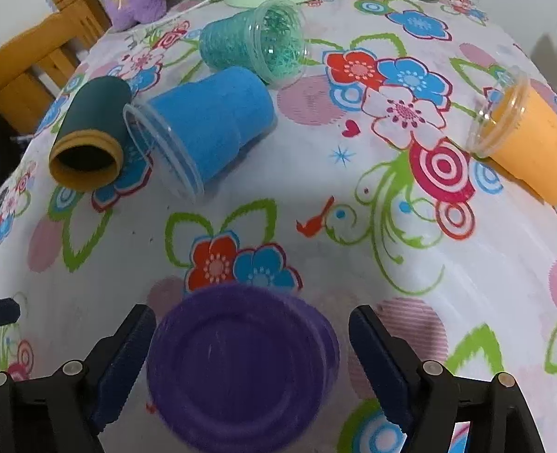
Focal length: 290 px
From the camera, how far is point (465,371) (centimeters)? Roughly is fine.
Approximately 12cm.
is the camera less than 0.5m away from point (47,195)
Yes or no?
Yes
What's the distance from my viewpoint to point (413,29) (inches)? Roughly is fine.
It's roughly 10in from the lens.
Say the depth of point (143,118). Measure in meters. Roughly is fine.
I'd estimate 0.13m.
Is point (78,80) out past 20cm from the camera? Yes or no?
Yes
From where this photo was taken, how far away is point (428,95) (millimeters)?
About 206mm from the camera.
